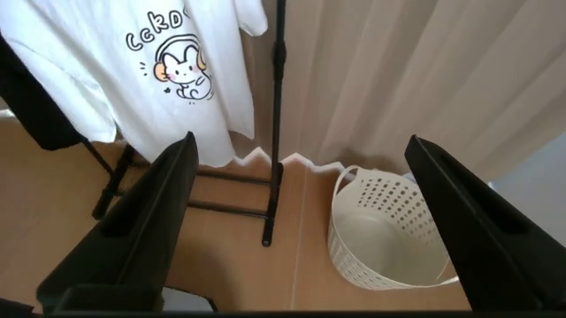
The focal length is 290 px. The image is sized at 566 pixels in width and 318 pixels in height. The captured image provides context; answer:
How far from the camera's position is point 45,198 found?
1.218 metres

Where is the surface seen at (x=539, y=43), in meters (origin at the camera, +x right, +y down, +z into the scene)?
(0.664, -0.302, 0.722)

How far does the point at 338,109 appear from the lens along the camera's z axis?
42.67 inches

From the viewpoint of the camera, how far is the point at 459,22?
0.705m

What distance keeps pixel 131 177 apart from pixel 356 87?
1.082 metres

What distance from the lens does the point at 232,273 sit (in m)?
1.116

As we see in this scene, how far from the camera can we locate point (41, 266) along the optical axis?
3.489ft

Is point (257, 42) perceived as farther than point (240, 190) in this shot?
No

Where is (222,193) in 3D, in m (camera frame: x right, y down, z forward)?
(-0.274, 0.152, 1.296)

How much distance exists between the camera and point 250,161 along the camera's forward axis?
1403 mm

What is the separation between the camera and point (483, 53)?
0.774m

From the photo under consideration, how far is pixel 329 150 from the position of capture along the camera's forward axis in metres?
1.323

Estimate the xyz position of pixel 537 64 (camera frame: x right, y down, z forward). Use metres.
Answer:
(0.714, -0.269, 0.781)

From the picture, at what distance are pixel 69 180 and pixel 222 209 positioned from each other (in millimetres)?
723

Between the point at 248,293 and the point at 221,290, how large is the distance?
10.6cm

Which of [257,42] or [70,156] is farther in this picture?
[70,156]

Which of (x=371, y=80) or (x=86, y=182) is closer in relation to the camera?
(x=371, y=80)

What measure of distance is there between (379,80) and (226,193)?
79.8cm

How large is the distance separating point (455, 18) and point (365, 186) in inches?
27.26

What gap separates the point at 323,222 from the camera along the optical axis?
1268 millimetres

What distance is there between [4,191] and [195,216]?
85.4 cm
